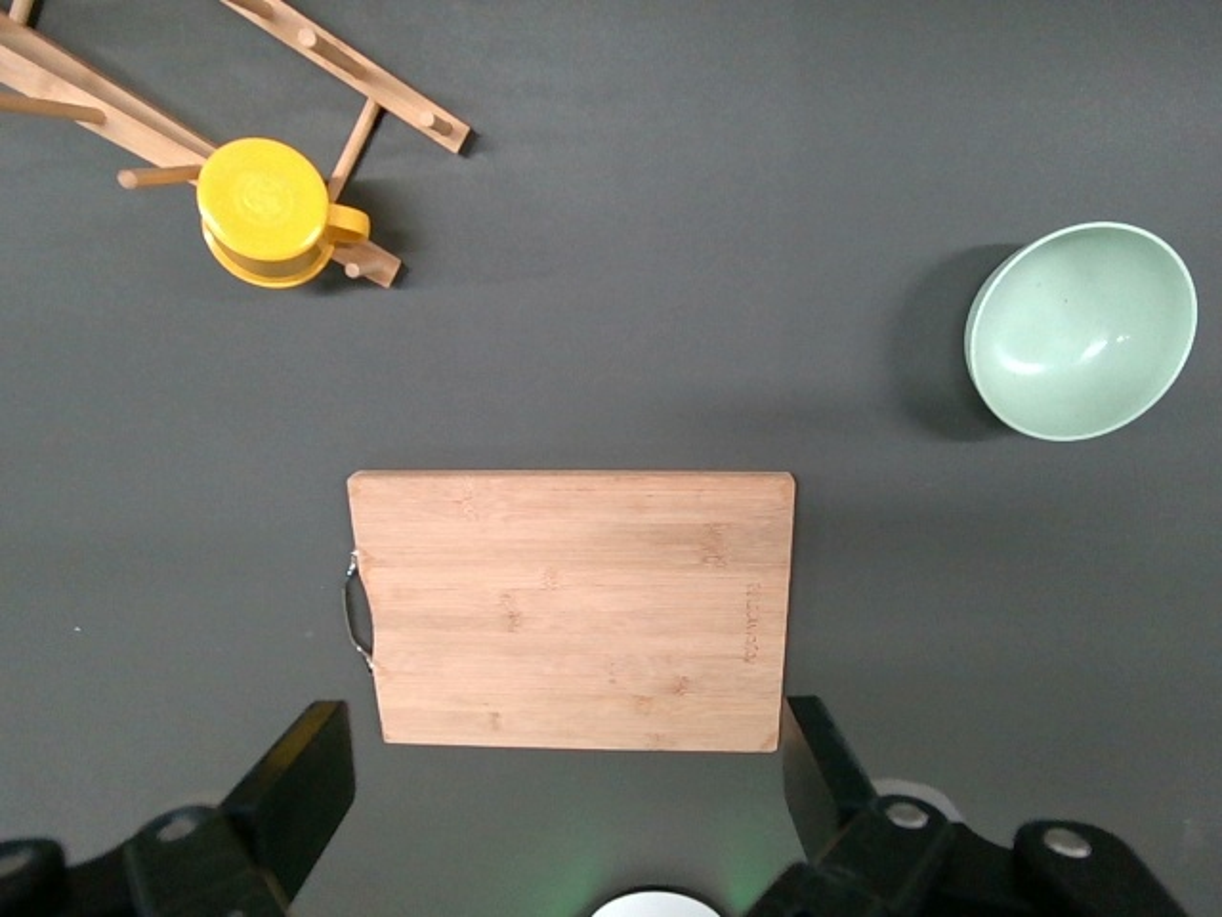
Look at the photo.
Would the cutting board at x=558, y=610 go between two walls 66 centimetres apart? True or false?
true
